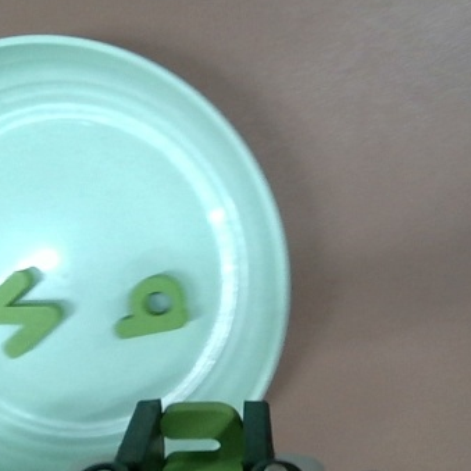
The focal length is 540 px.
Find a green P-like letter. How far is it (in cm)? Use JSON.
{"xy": [159, 311], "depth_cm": 23.6}
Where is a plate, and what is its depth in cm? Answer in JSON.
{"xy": [50, 249], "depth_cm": 24.0}
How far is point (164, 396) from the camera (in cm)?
23.8
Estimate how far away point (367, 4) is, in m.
0.225
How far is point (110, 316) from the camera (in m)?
0.240
